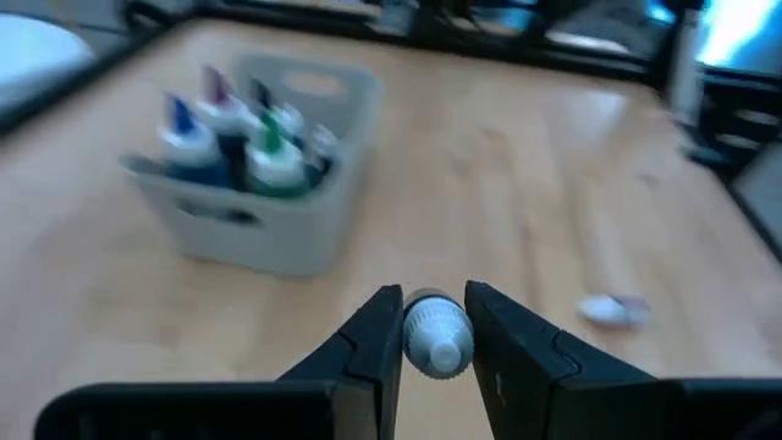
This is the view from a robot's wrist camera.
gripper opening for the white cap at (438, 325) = 0.6 inches
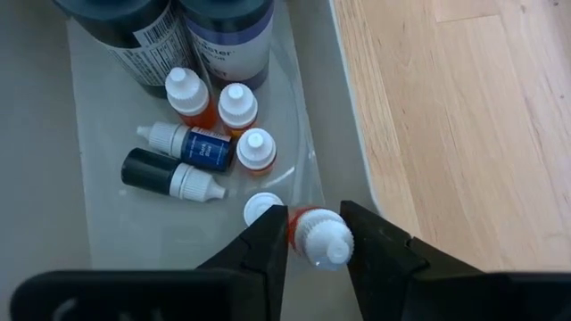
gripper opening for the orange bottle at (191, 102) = 0.7 inches
